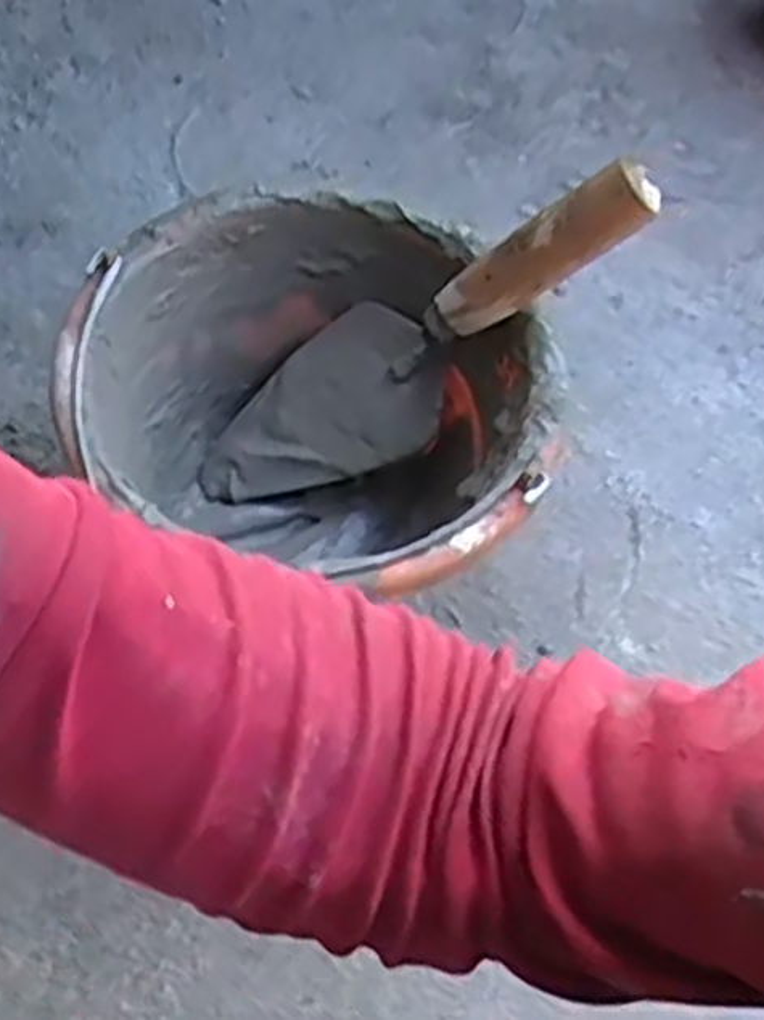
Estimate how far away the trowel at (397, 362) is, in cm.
65.1
